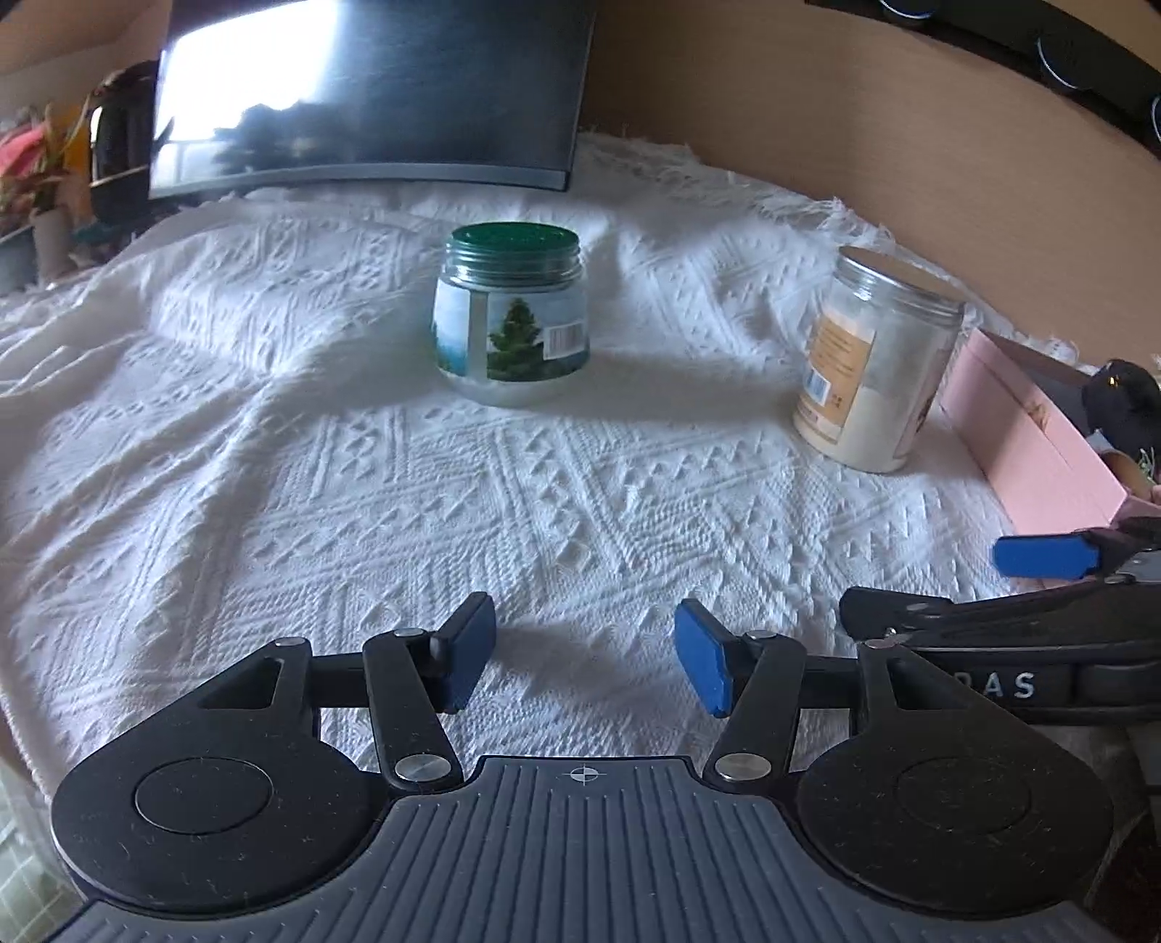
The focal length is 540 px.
Sweeping across the picture rightward, which of the dark monitor at pixel (304, 90) or the green-lidded jar at pixel (509, 319) gets touched last?
[1] the dark monitor
[2] the green-lidded jar
-> [2]
If this scene were split into depth-ordered layers for compositing, would the layer for the dark monitor at pixel (304, 90) sit above the layer for the green-lidded jar at pixel (509, 319)?
[1] no
[2] yes
-> [1]
If the image were rotated by 180 degrees, would the green-lidded jar at pixel (509, 319) lie to the left or right of the dark monitor at pixel (304, 90)?
[1] left
[2] right
-> [1]
Pulled directly away from the camera, would the dark monitor at pixel (304, 90) lead the way ahead of the green-lidded jar at pixel (509, 319)?
[1] yes
[2] no
-> [1]
